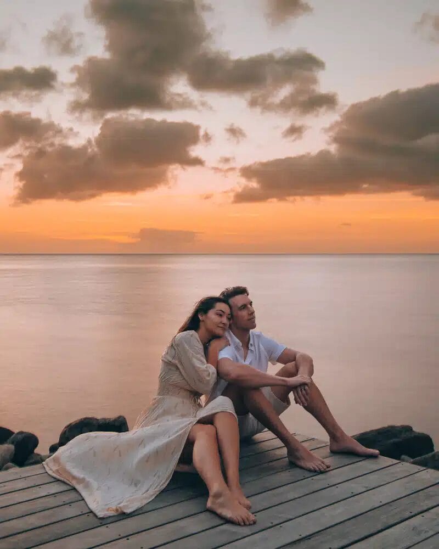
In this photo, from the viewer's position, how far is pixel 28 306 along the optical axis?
29609 millimetres

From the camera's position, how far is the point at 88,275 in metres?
65.4

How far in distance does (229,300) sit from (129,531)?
2.11 metres

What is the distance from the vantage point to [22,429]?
9648 millimetres

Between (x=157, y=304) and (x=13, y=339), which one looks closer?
(x=13, y=339)

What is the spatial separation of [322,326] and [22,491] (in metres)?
19.7

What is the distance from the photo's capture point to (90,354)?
16609 mm

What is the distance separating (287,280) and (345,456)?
176ft

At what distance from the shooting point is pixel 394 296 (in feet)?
118

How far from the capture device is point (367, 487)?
4180 millimetres

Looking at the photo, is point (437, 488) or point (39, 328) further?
point (39, 328)

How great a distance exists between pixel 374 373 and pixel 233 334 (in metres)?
9.85

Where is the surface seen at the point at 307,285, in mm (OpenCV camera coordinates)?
(7320, 941, 49281)

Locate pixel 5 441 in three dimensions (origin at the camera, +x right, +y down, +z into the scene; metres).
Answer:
(-2.71, 2.12, 7.46)

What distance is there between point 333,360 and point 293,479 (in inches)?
464

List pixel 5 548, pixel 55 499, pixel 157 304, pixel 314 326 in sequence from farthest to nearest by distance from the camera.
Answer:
1. pixel 157 304
2. pixel 314 326
3. pixel 55 499
4. pixel 5 548

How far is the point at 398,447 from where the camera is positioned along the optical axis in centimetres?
691

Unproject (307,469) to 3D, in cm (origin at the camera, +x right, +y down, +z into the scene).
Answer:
(67, 149, 452)

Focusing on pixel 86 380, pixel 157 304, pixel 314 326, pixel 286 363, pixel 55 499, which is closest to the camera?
pixel 55 499

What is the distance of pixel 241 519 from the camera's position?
3561 millimetres

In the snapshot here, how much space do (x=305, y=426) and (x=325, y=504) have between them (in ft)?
19.1

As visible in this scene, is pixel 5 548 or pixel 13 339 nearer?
pixel 5 548

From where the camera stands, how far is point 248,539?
3.37 meters
